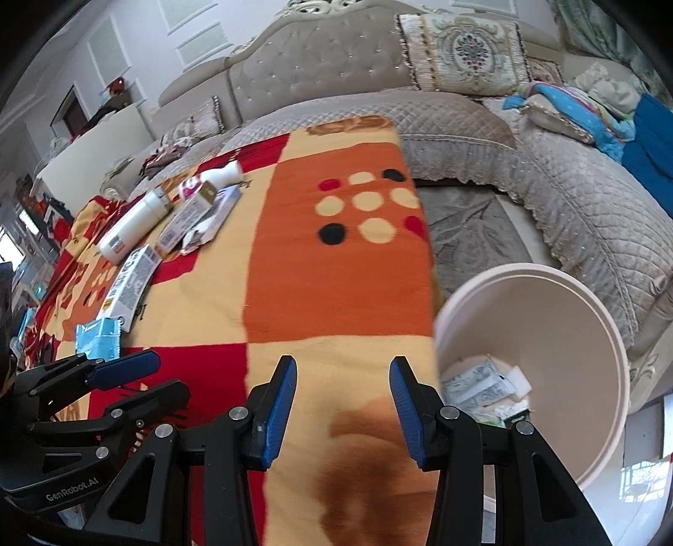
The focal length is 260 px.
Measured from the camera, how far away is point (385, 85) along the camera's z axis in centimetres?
105.0

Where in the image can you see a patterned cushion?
(463,55)

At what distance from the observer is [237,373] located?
175 millimetres

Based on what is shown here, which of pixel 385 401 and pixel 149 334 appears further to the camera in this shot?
pixel 149 334

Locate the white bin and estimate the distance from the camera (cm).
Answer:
(547,319), 26.4 cm

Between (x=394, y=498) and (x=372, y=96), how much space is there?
137.4cm

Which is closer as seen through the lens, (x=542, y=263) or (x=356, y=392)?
(x=356, y=392)

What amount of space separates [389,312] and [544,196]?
0.880 meters

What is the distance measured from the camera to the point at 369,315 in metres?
0.179

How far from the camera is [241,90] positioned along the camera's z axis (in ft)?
3.899

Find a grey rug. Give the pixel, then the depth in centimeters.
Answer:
(467,227), 87.0 centimeters

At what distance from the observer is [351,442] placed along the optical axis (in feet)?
0.431

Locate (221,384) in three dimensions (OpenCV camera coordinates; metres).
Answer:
(-0.088, 0.064, 0.172)

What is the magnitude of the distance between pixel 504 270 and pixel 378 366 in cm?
19.0

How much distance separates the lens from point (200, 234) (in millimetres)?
273

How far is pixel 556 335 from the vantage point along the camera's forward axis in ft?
0.862

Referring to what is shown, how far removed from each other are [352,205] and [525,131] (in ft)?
3.254

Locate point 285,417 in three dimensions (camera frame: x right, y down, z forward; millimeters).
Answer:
(-20, 45, 89)

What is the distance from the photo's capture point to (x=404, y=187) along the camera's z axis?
26.3cm

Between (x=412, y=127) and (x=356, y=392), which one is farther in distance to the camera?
(x=412, y=127)

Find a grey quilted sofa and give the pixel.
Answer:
(568, 202)
